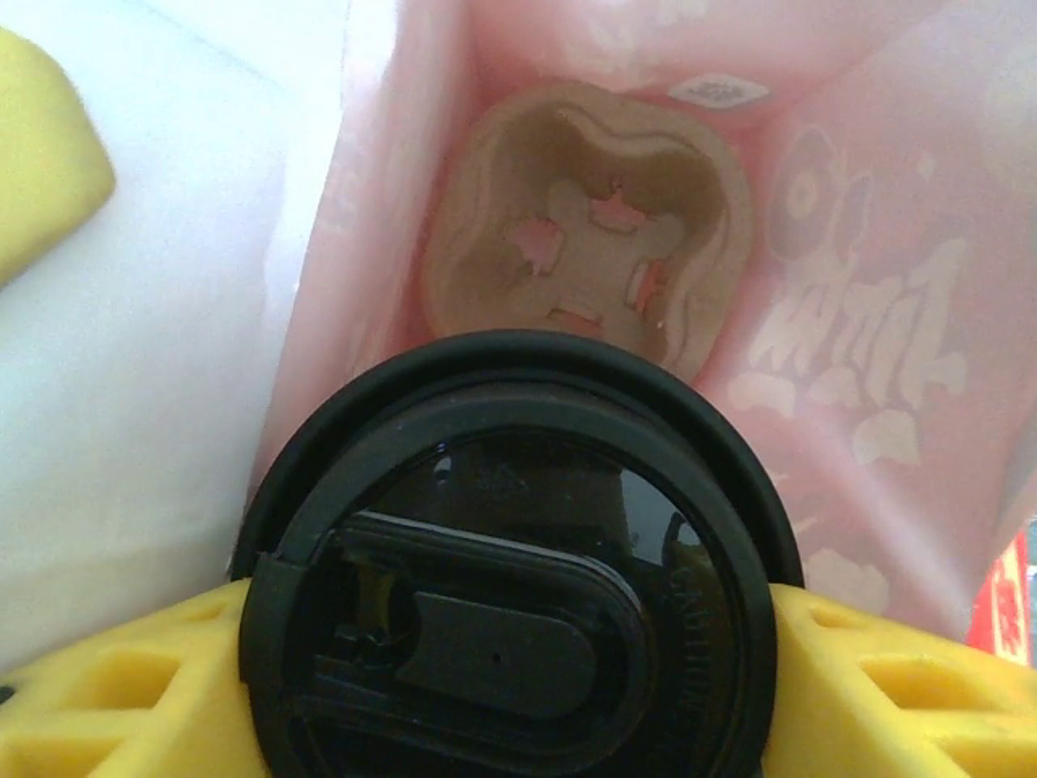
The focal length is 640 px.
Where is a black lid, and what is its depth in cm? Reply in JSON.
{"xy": [498, 550], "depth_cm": 7.8}
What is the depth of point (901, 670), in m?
0.070
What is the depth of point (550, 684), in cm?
7.7
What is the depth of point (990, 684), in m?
0.066
